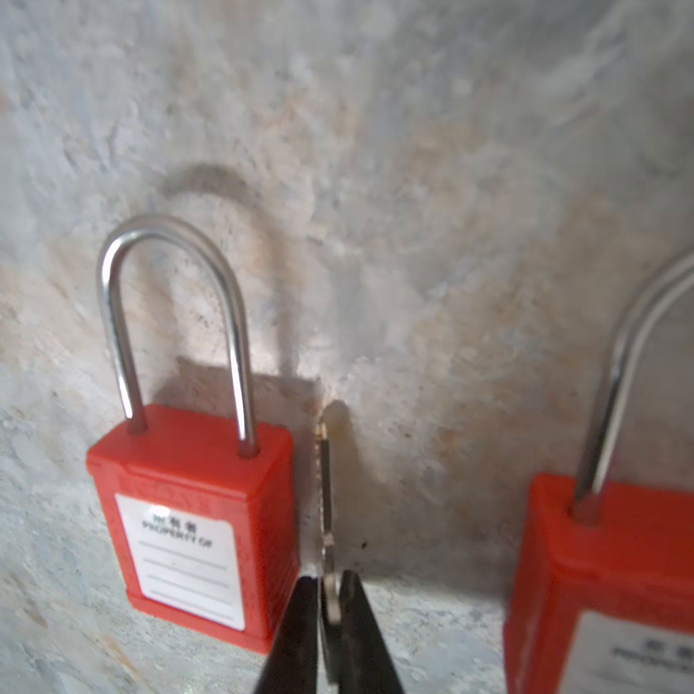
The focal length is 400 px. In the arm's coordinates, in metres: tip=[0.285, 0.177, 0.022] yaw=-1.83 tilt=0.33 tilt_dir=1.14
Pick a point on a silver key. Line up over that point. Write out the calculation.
Silver key: at (327, 479)
Spot straight below the gripper: (314, 599)
Gap right in the image ≈ 0.002 m
Gap up in the image ≈ 0.029 m
Image right, in the arm's axes = (cos(yaw), sin(yaw)) = (cos(-1.83), sin(-1.83)) = (-0.256, -0.967)
Image up, in the arm's axes = (-sin(yaw), cos(yaw)) = (0.967, -0.256)
Move = gap right * image right + gap up * image up = 0.002 * (-0.256, -0.967) + 0.029 * (0.967, -0.256) = (0.028, -0.009) m
New position = tip + move = (0.285, 0.177) + (0.028, -0.009) = (0.313, 0.168) m
Distance to move = sqrt(0.028^2 + (-0.009)^2) = 0.029 m
Lined up already (within 0.02 m)? 0.029 >= 0.02, so no
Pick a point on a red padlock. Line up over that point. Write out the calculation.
Red padlock: at (195, 511)
Spot straight below the gripper: (314, 599)
Gap right in the image ≈ -0.019 m
Gap up in the image ≈ 0.029 m
Image right, in the arm's axes = (cos(yaw), sin(yaw)) = (cos(-1.83), sin(-1.83)) = (-0.256, -0.967)
Image up, in the arm's axes = (-sin(yaw), cos(yaw)) = (0.967, -0.256)
Move = gap right * image right + gap up * image up = -0.019 * (-0.256, -0.967) + 0.029 * (0.967, -0.256) = (0.033, 0.011) m
New position = tip + move = (0.285, 0.177) + (0.033, 0.011) = (0.318, 0.188) m
Distance to move = sqrt(0.033^2 + 0.011^2) = 0.035 m
Lined up already (within 0.02 m)? 0.035 >= 0.02, so no
